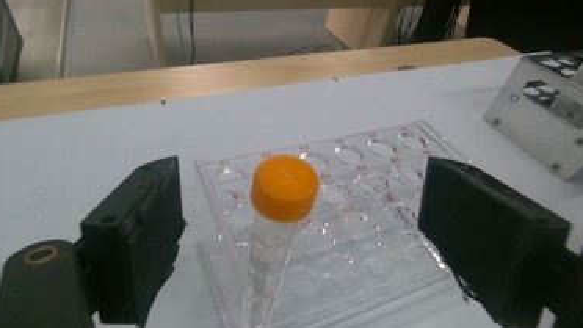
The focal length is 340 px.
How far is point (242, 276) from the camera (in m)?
0.136
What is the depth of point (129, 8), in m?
2.242
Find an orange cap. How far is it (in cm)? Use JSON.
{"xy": [284, 192], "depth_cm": 10.3}
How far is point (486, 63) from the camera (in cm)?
48.0
